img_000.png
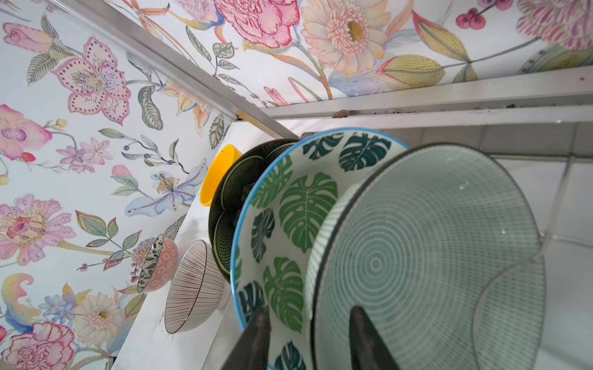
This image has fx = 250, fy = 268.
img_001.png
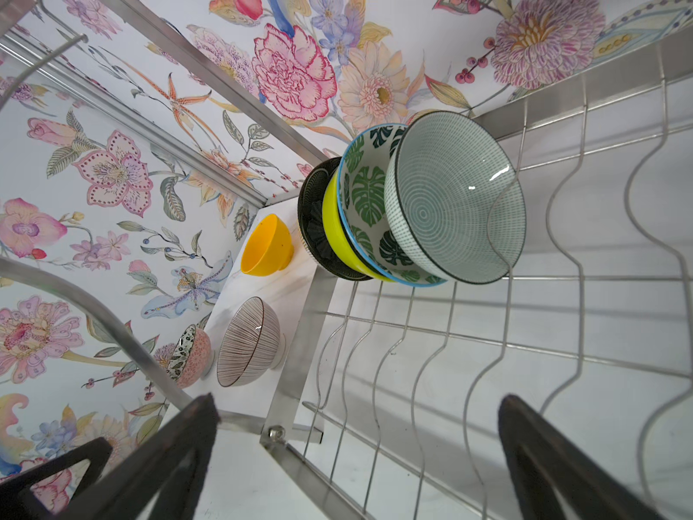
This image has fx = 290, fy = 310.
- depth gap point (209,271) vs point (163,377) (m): 0.571
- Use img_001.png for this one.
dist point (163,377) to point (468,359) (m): 0.232
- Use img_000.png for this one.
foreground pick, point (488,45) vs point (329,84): point (488,45)
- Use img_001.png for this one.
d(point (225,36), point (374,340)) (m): 0.427
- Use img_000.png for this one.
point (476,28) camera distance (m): 0.190
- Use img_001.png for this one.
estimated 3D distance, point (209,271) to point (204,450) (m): 0.774
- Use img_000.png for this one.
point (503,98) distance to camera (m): 0.198
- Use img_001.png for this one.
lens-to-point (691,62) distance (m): 0.156
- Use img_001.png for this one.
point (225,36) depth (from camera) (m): 0.394
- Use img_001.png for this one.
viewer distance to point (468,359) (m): 0.228
